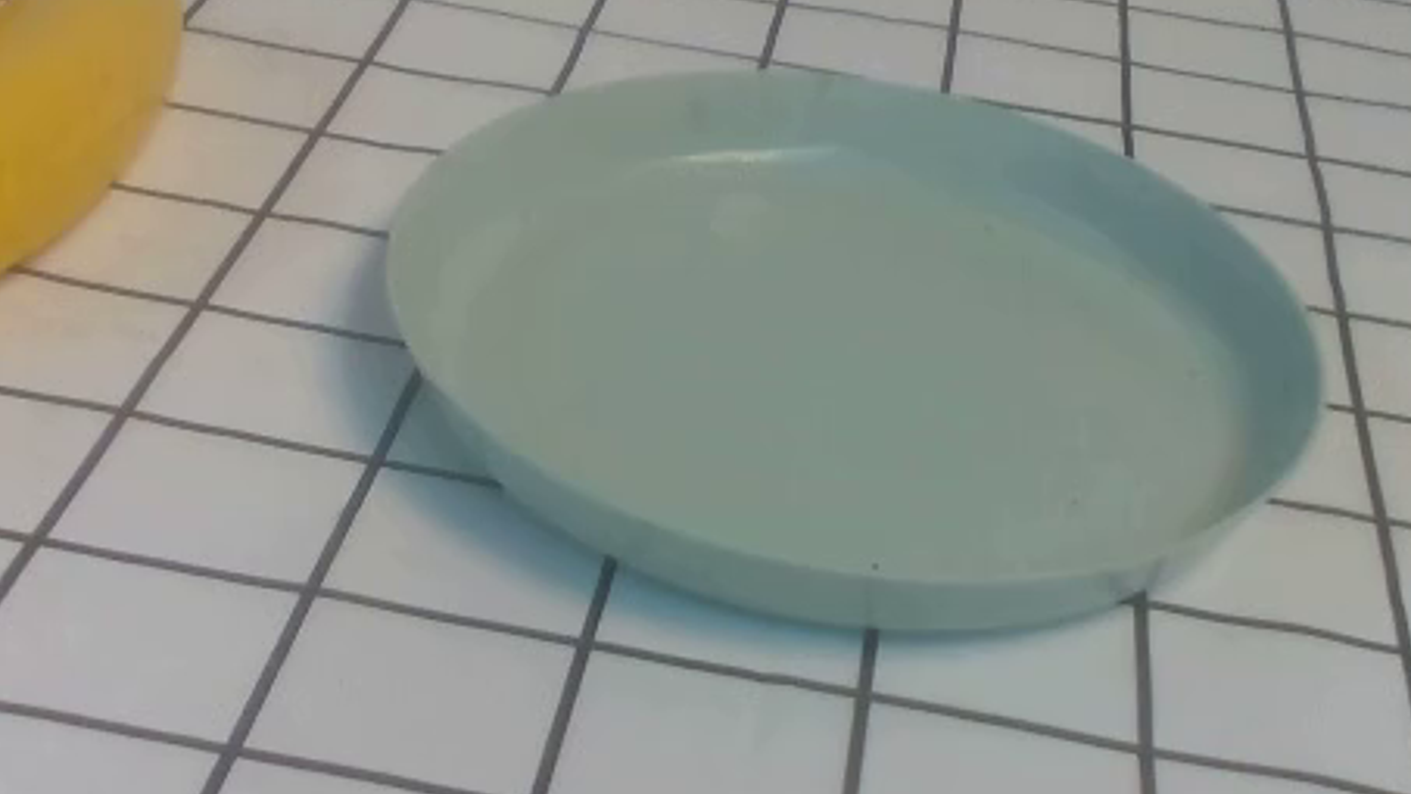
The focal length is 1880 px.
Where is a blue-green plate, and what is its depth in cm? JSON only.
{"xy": [839, 350], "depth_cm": 40.7}
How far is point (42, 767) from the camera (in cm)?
30.4
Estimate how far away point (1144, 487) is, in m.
0.380
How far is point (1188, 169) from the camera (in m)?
0.493
